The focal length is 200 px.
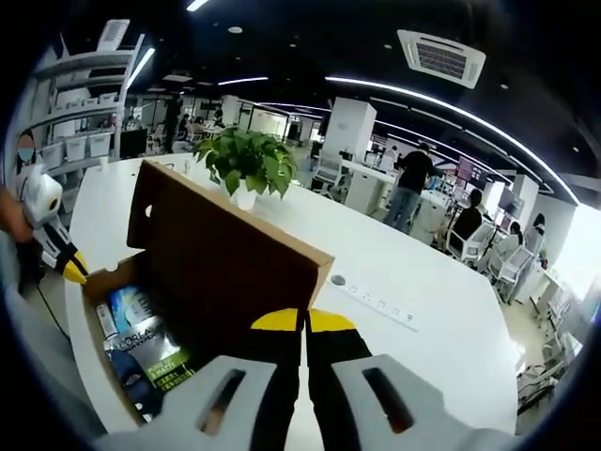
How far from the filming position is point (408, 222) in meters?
2.695

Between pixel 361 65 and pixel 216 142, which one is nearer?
pixel 216 142

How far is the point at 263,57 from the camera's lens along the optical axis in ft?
10.621

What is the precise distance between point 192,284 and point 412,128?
6669 millimetres

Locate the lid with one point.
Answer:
[225,249]

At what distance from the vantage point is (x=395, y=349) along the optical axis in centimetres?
30.7

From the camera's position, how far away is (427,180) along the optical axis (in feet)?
7.405

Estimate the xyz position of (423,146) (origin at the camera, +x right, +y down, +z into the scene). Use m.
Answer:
(1.664, -1.030, 2.168)

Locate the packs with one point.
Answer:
(141, 324)

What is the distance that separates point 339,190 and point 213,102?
17.338 feet

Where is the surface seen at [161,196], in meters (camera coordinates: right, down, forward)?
(-0.209, -0.038, 0.240)

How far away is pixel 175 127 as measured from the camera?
451.9 cm

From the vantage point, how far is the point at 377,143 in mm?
5741

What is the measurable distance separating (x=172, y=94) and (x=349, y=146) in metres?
5.909

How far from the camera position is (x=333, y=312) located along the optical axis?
15.15 inches

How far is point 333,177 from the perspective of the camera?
3297mm

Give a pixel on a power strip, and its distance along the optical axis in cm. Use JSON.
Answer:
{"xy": [376, 295], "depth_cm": 45.6}

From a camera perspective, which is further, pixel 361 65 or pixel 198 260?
pixel 361 65

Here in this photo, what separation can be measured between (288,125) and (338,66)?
114.23 inches

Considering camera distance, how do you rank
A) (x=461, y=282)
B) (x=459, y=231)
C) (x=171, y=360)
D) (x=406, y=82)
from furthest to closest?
(x=406, y=82) → (x=459, y=231) → (x=461, y=282) → (x=171, y=360)
